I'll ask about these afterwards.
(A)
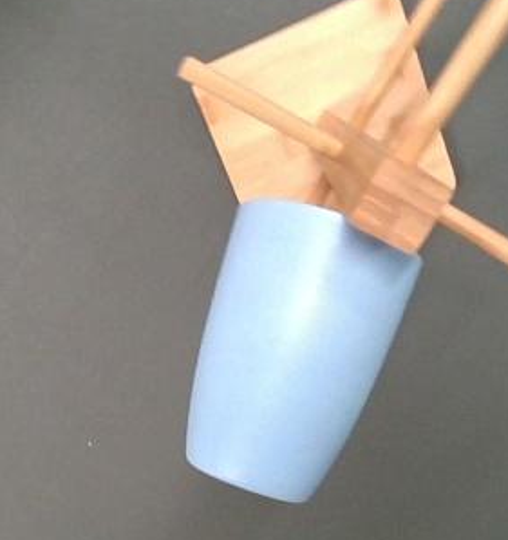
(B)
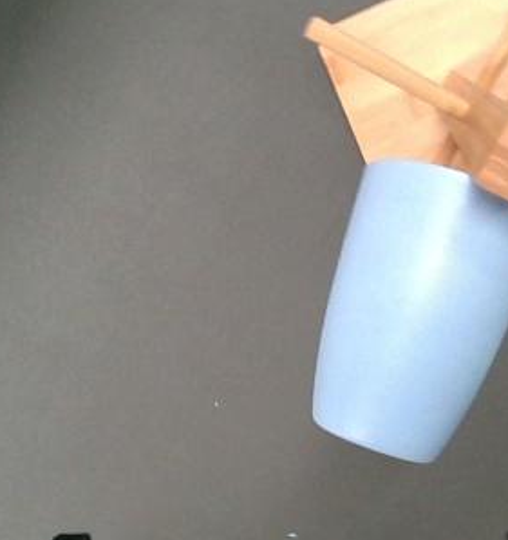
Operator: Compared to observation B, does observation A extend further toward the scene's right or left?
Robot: Right.
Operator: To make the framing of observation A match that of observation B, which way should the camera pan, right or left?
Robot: Left.
